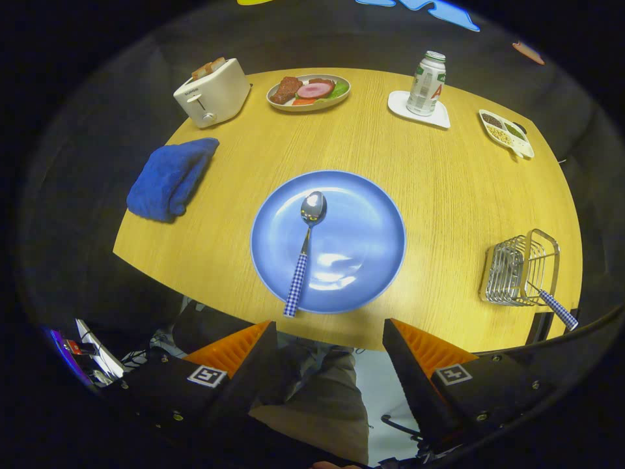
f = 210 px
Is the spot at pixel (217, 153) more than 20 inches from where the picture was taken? no
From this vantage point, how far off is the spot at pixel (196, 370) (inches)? roughly 2.6 inches
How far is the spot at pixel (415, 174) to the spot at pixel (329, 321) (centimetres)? roughly 29.4 centimetres
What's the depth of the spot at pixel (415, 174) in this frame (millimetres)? roughly 311 millimetres
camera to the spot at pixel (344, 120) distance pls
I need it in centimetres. roughly 37.4 centimetres
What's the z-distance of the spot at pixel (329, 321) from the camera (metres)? roughly 0.263 metres
